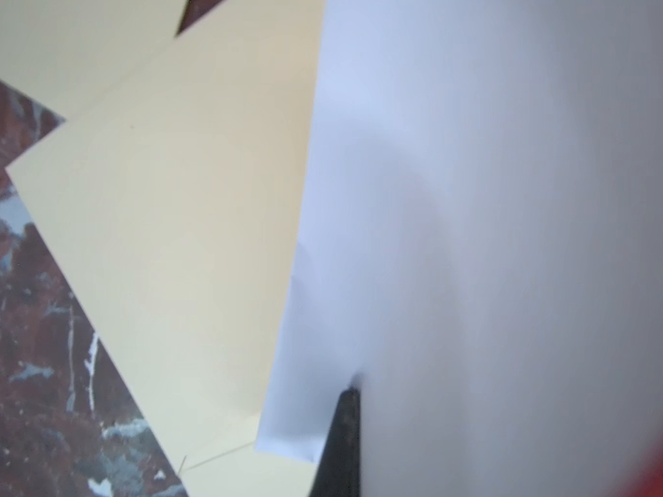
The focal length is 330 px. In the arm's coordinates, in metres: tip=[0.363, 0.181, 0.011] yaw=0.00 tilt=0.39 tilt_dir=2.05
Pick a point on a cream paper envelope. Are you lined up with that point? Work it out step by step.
Cream paper envelope: at (55, 7)
Spot straight below the gripper: (361, 401)
Offset right in the picture ≈ -0.091 m
Offset up in the picture ≈ 0.108 m
Picture right, in the arm's axes = (cos(yaw), sin(yaw)) = (cos(0.00), sin(0.00)) = (1.000, 0.000)
Picture up, in the arm's axes = (-sin(yaw), cos(yaw)) = (0.000, 1.000)
Move = offset right × picture right + offset up × picture up = -0.091 × (1.000, 0.000) + 0.108 × (0.000, 1.000) = (-0.091, 0.108) m
Target = tip + move = (0.363, 0.181) + (-0.091, 0.108) = (0.272, 0.289) m
Length of the move = √((-0.091)² + 0.108²) = 0.141 m
Lined up (within 0.02 m)? 0.141 ≥ 0.02, so no
